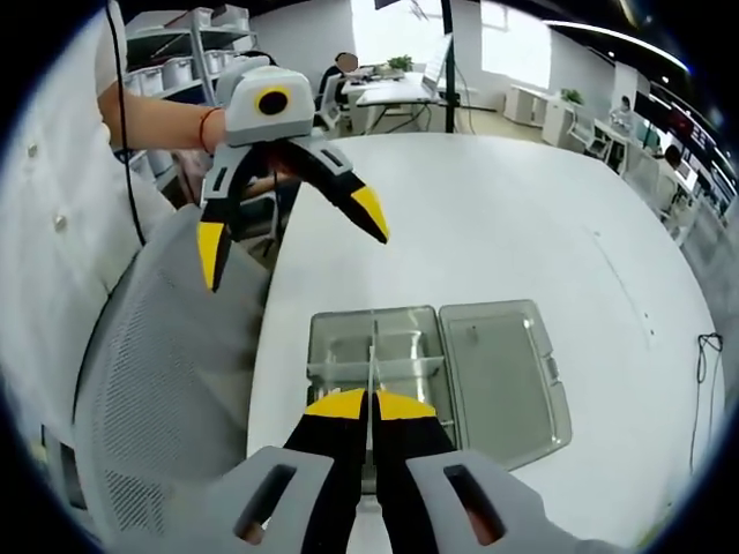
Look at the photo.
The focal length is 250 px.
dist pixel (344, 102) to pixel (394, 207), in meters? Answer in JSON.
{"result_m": 3.162}
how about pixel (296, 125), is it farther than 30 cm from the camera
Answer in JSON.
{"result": false}
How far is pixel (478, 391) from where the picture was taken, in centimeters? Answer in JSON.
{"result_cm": 18.2}
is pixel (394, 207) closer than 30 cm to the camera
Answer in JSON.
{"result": false}
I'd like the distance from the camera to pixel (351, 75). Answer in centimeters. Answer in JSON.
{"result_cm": 217.3}
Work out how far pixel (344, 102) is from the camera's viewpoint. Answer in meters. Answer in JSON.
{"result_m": 2.572}
